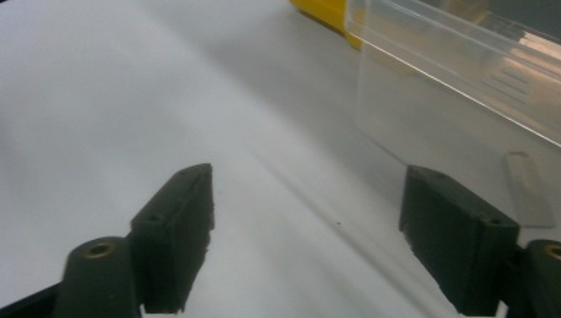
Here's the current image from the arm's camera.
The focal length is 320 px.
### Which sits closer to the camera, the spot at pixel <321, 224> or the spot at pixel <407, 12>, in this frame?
The spot at pixel <407, 12>.

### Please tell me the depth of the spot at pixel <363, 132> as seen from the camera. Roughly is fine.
200 millimetres.

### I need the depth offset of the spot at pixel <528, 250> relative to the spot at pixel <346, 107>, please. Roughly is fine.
-150 millimetres.

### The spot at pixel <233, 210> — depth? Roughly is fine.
178 millimetres.

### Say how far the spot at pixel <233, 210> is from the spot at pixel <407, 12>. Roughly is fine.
128 millimetres.

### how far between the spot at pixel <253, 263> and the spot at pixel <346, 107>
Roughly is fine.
118 millimetres.

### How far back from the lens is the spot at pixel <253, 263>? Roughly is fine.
160 millimetres.

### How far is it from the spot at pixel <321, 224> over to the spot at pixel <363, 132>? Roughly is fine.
68 millimetres.

